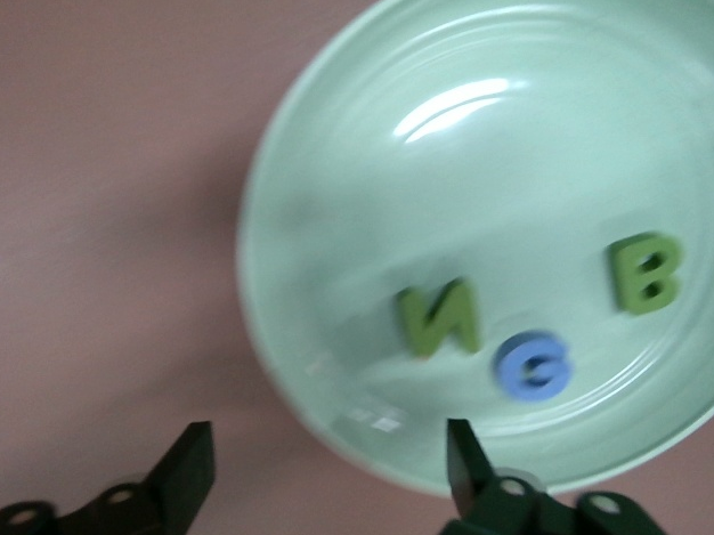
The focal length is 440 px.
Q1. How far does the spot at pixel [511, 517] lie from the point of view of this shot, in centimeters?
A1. 9.5 cm

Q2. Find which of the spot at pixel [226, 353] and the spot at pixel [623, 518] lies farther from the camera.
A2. The spot at pixel [226, 353]

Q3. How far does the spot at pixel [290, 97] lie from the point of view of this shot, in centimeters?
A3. 13.8 cm

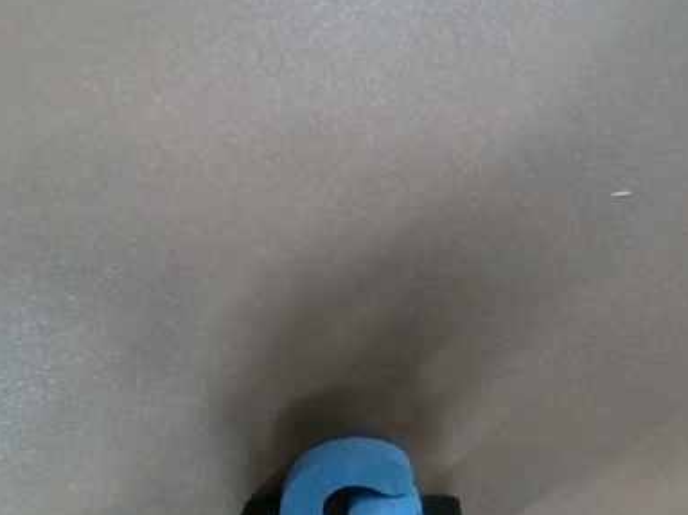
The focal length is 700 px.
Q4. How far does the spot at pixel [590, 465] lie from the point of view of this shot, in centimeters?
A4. 15.4 cm

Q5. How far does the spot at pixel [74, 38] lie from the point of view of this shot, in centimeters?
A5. 14.0 cm

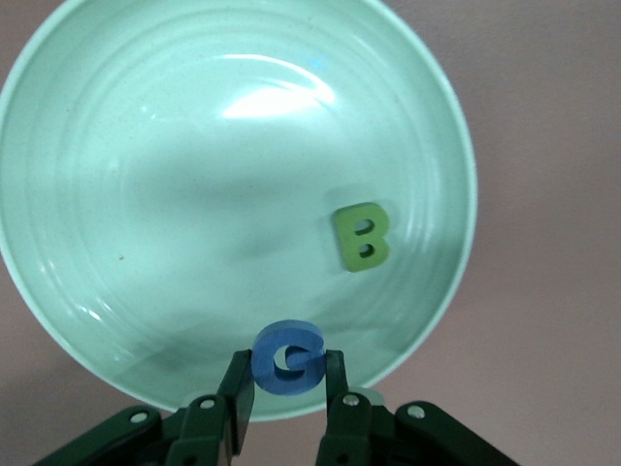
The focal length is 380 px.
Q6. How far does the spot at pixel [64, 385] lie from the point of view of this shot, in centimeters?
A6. 20.2 cm

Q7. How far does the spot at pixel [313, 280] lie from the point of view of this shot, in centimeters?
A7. 18.9 cm

